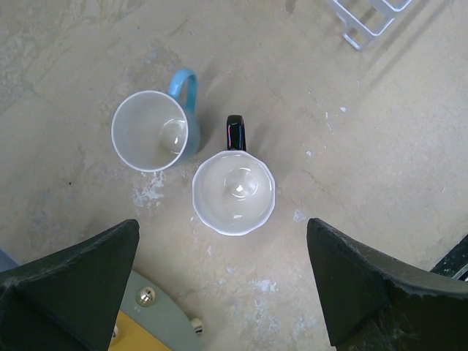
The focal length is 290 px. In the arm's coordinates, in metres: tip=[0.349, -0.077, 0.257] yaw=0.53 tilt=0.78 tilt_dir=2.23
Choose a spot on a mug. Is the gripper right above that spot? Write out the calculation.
Mug: at (232, 186)
Spot straight below the gripper: (252, 186)
Error right in the image ≈ -0.028 m
Error up in the image ≈ 0.000 m
Image right, in the arm's axes = (cos(yaw), sin(yaw)) = (cos(0.53), sin(0.53)) = (0.863, 0.506)
Image up, in the arm's axes = (-sin(yaw), cos(yaw)) = (-0.506, 0.863)
Move = error right × image right + error up × image up = -0.028 × (0.863, 0.506) + 0.000 × (-0.506, 0.863) = (-0.024, -0.014) m
Target = tip + move = (0.349, -0.077) + (-0.024, -0.014) = (0.325, -0.091) m
Length of the move = √((-0.024)² + (-0.014)²) = 0.028 m
Lined up (within 0.02 m)? 0.028 ≥ 0.02, so no
